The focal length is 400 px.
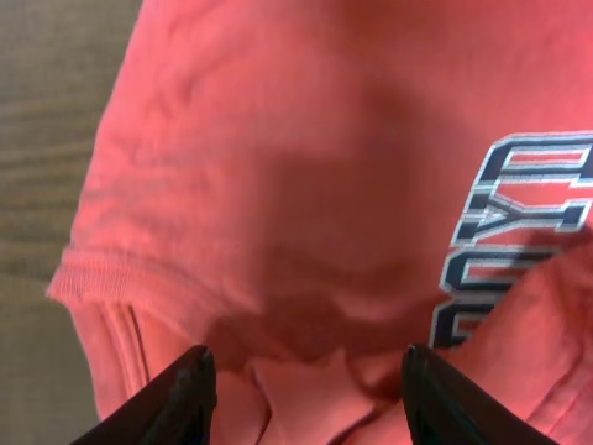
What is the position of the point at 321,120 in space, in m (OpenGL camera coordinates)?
(0.011, 0.042, -0.164)

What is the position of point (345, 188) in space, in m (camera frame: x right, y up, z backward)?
(0.020, 0.013, -0.159)

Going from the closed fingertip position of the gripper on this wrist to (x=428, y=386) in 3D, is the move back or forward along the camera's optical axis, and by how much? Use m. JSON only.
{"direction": "back", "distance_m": 0.020}

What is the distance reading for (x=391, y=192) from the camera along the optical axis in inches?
6.15

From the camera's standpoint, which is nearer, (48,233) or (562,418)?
(562,418)

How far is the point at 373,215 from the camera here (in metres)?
0.156

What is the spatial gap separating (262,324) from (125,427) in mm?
100

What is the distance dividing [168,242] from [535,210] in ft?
0.474

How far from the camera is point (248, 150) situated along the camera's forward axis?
16.7 centimetres

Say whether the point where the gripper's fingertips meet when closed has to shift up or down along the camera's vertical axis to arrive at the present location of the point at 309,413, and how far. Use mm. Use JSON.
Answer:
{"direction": "down", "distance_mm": 25}

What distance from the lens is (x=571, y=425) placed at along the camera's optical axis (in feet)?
0.374

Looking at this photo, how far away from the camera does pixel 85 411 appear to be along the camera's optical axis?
0.165m

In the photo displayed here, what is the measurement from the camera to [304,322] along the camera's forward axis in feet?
0.510

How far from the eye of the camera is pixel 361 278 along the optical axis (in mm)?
154

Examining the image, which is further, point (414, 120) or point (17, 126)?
point (17, 126)

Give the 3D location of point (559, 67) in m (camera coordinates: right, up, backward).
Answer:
(0.103, 0.061, -0.152)

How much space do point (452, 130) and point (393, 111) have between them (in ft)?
0.080

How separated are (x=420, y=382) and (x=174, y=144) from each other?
0.137 m

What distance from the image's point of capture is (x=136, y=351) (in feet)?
0.538

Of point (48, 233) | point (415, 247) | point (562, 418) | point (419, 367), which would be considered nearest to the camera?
point (419, 367)

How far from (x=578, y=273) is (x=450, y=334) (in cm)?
4.7

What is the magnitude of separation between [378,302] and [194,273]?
0.074 m

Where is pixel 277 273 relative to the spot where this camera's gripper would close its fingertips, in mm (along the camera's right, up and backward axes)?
(-10, 14, -64)

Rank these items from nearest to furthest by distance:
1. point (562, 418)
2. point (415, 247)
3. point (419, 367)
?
1. point (419, 367)
2. point (562, 418)
3. point (415, 247)

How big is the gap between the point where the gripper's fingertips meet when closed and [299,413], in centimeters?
3.9

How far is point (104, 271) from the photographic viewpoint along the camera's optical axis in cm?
16.4

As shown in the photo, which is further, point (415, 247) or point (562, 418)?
point (415, 247)
